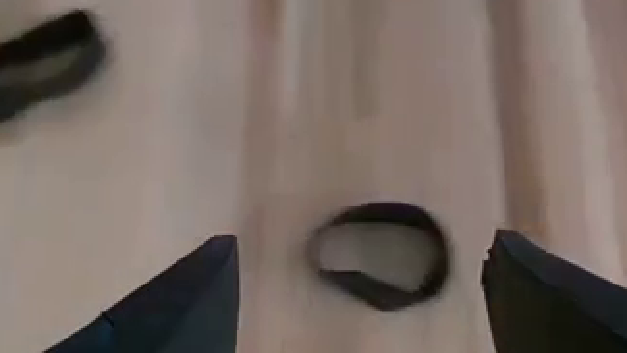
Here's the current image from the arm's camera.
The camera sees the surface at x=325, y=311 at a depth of 22 cm.
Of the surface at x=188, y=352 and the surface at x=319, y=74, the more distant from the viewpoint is the surface at x=319, y=74.
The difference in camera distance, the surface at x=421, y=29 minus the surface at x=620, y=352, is 19 cm.
